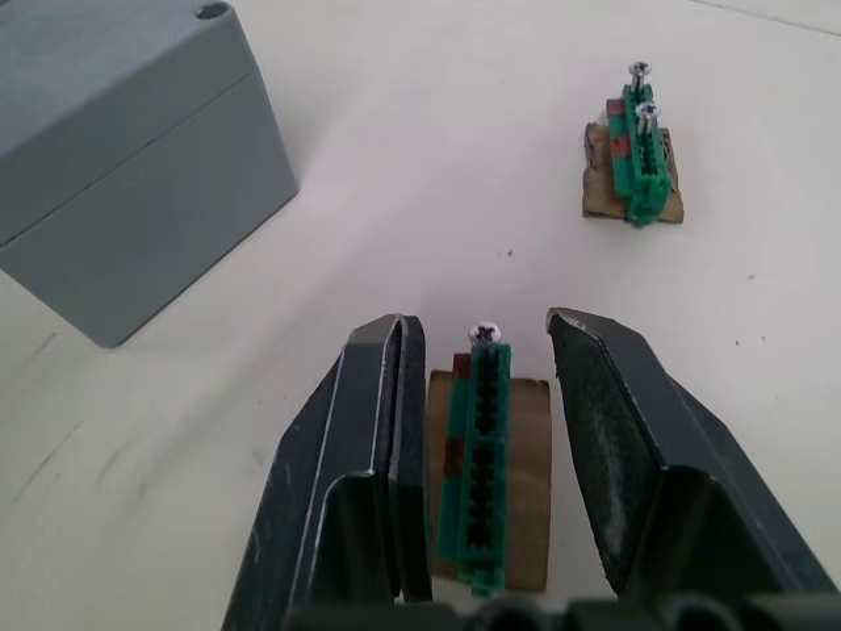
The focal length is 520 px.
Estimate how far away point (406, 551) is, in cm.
6.4
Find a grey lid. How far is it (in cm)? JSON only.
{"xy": [100, 75], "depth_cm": 10.4}
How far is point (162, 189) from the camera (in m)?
0.124
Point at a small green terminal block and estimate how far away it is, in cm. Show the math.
Pixel: (475, 502)
Endpoints: (470, 584), (477, 345)
Size in the image = √((477 − 470)² + (584 − 345)²) = 239 px
True size ≈ 4.2 cm
Depth = focal length × true size ÷ size in the image = 520 × 4.2 ÷ 239 = 9.1 cm
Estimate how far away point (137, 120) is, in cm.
11.0
